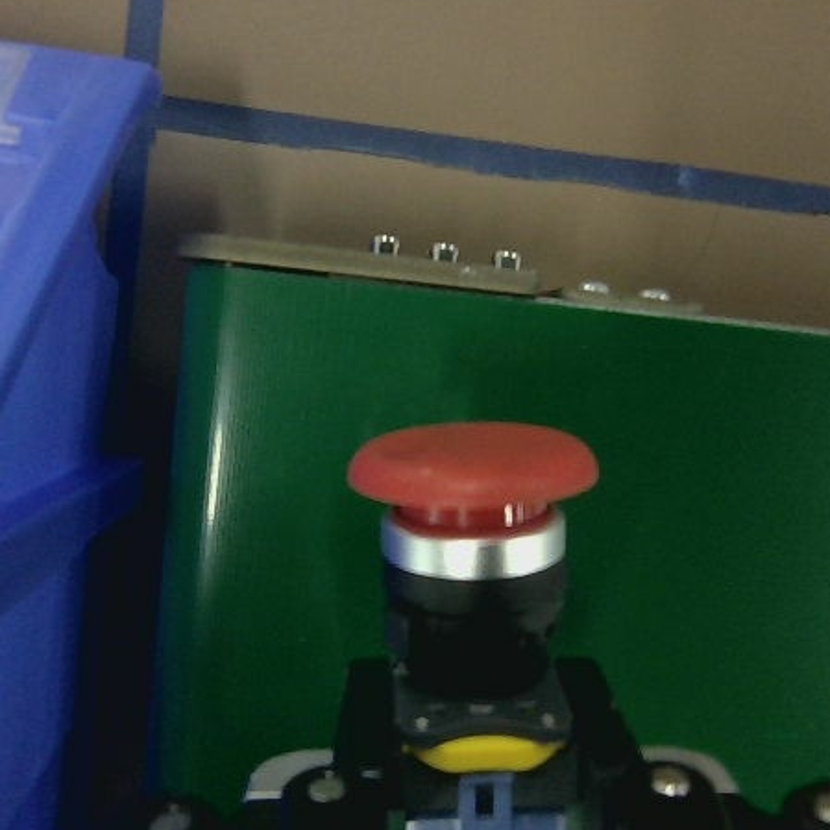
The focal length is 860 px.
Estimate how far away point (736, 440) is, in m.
0.20
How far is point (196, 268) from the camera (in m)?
0.19
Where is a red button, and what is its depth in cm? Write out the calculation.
Location: (450, 477)
Opposite edges: (352, 484), (596, 469)
Apparent span = √((596 - 352)² + (484 - 469)²) = 244 px
True span ≈ 4.1 cm
Depth = focal length · true span / apparent span = 860 · 4.1 / 244 = 14.5 cm
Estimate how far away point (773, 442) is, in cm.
19.7
